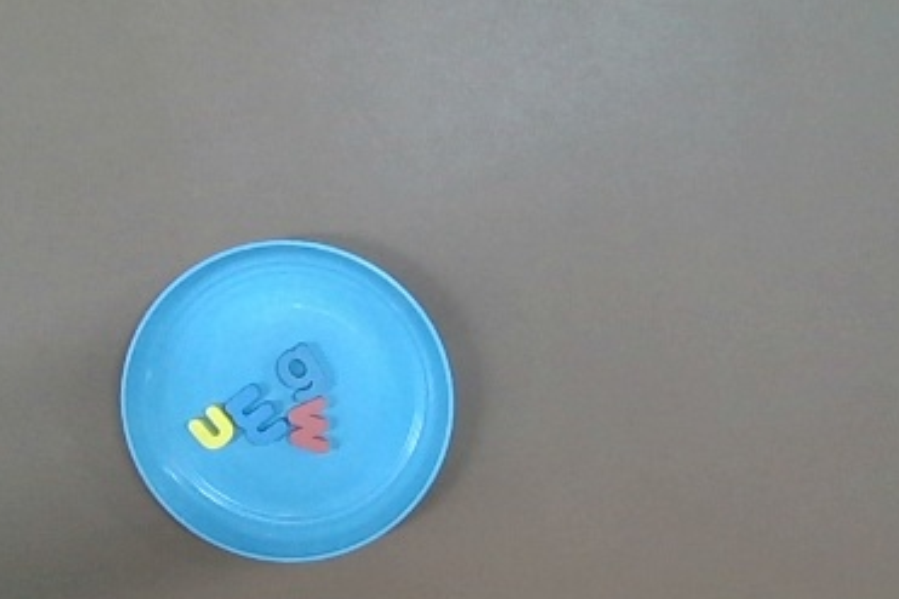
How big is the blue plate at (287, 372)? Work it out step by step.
Physical size ≈ 19.6 cm
Opposite edges: (122, 401), (451, 401)
Apparent size = 451 − 122 = 329 px
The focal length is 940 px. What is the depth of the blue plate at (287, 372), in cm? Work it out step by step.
Depth = focal length × physical size ÷ apparent size = 940 × 19.6 ÷ 329 = 56.0 cm
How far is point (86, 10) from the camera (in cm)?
52.6
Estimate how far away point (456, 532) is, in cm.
61.5
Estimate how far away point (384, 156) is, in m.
0.556
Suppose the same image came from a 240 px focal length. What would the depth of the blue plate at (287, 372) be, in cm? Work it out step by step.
Depth = focal length × physical size ÷ apparent size = 240 × 19.6 ÷ 329 = 14.3 cm
